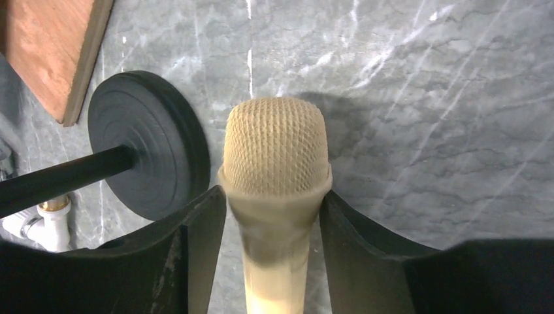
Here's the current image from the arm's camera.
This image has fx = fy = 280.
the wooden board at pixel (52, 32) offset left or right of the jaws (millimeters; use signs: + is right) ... -160
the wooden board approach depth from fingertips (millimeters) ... 116
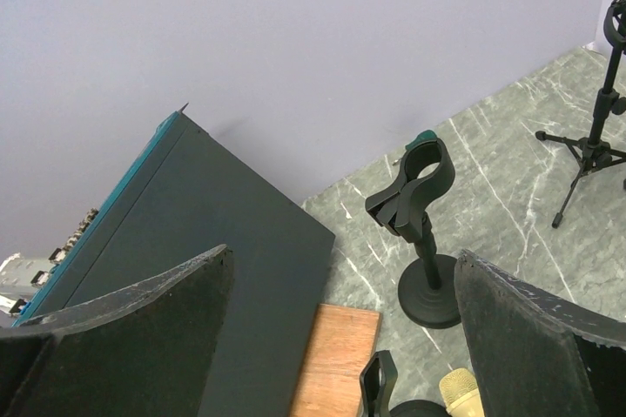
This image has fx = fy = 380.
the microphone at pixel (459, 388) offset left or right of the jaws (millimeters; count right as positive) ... 114
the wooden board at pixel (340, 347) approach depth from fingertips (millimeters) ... 95
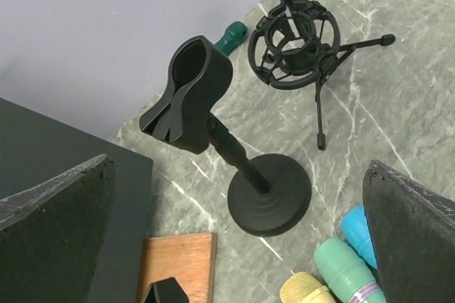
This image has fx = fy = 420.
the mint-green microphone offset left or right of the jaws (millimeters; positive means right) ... 92
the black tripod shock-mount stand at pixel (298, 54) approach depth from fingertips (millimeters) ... 224
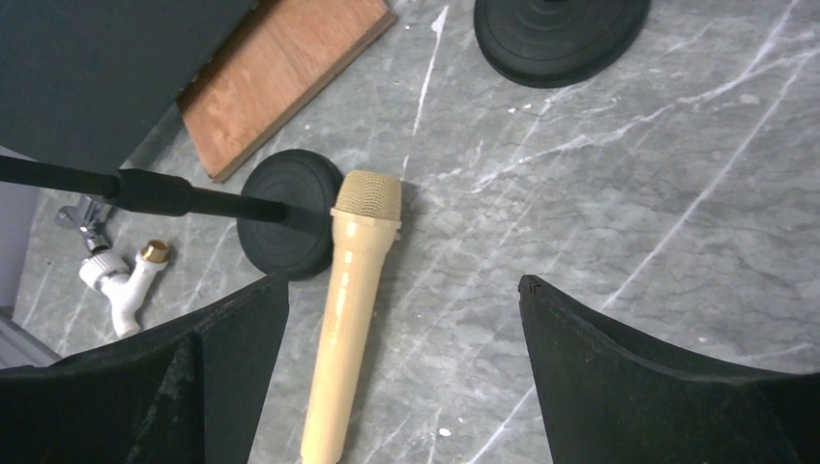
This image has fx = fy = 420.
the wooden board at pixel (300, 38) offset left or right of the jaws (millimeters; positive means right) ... -94
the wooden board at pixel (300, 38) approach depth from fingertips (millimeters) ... 266
